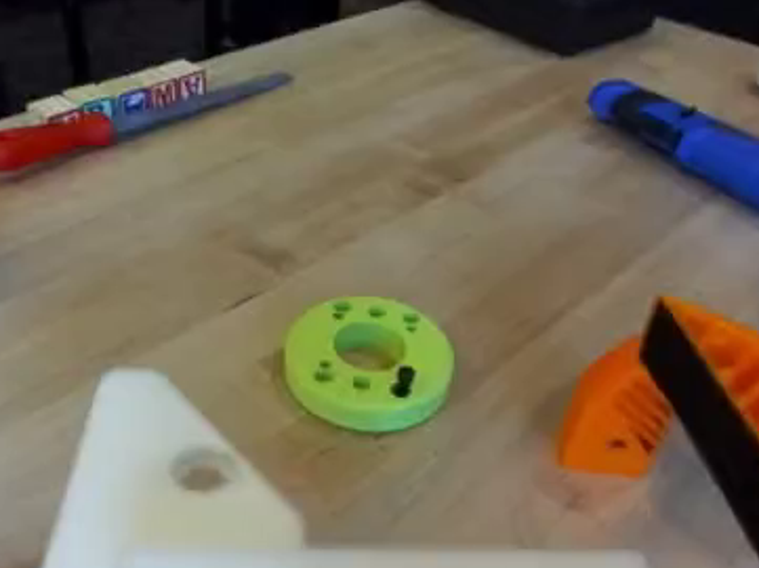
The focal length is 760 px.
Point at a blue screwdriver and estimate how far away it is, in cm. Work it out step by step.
Pixel: (739, 163)
Edge pixels: (701, 178), (727, 125)
Size in pixels = √((727 − 701)² + (178 − 125)²) = 59 px
Actual size ≈ 4.3 cm
Depth = focal length × actual size ÷ size in pixels = 760 × 4.3 ÷ 59 = 55.4 cm
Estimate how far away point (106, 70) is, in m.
2.76
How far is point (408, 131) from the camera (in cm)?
64.8
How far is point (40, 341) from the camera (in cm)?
42.2
